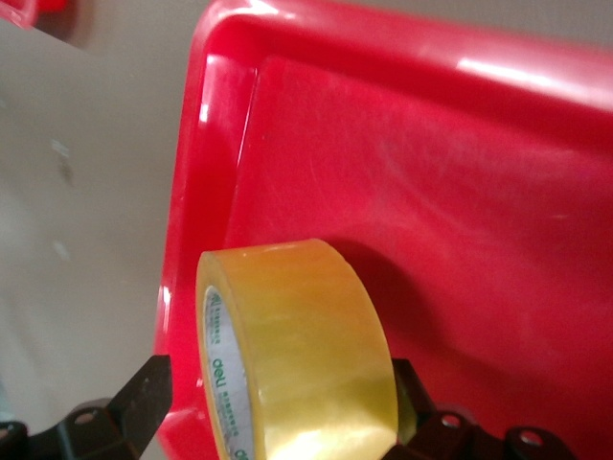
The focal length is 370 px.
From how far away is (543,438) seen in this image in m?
0.095

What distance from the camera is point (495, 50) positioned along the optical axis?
108mm

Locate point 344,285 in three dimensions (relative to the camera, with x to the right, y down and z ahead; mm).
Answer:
(13, 20, 141)

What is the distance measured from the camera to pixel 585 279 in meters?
0.126

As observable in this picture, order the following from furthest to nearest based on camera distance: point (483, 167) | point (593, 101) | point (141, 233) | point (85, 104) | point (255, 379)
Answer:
point (85, 104)
point (141, 233)
point (483, 167)
point (255, 379)
point (593, 101)

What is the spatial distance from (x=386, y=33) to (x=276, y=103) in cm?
8.3

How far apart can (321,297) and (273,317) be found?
0.77 inches

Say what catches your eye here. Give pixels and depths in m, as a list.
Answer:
- tray (430, 192): 0.154 m
- tape (306, 354): 0.123 m

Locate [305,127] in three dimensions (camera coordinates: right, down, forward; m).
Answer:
(-0.002, -0.053, 0.188)

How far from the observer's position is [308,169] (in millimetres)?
192

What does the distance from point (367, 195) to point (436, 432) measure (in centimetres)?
10.3

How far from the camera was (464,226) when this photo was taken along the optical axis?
14.8 centimetres

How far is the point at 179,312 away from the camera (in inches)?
10.04

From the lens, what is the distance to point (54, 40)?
36.0 cm

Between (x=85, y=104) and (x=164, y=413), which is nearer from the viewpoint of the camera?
(x=164, y=413)

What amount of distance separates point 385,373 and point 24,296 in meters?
0.690

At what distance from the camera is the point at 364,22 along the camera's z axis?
131mm

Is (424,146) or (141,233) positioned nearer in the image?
(424,146)
